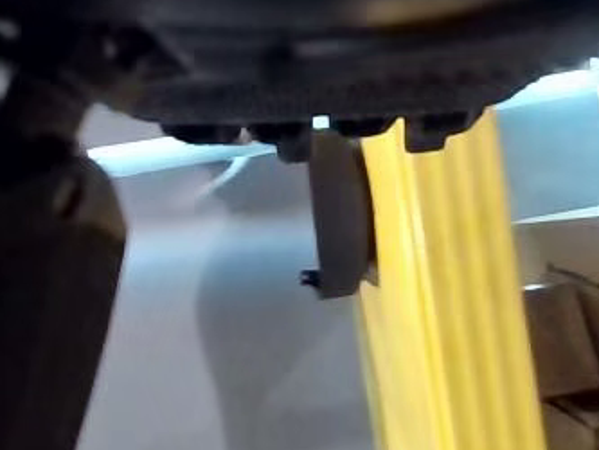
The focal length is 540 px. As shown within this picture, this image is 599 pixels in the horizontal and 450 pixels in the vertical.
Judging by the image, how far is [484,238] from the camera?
25.6 cm

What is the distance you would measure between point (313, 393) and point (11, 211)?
3.160ft

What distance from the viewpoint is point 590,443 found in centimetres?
46.2

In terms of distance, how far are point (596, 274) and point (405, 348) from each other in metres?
0.30

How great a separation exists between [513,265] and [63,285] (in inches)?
9.36

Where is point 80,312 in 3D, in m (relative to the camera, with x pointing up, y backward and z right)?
(-0.010, -0.061, -0.025)

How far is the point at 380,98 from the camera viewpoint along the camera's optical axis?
0.07m

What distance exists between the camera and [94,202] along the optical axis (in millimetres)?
61

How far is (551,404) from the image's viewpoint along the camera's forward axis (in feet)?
1.67

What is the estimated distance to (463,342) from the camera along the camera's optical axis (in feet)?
0.85

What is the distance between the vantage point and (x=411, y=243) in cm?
25.7

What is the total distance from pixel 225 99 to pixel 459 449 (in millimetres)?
239

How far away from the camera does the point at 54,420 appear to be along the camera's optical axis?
0.06 meters

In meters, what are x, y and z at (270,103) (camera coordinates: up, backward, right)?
(0.016, -0.075, -0.004)

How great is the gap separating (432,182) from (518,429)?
12.4 centimetres

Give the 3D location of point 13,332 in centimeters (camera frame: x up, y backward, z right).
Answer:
(-1.0, -5.1, -2.8)

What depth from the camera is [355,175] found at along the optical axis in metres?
0.36
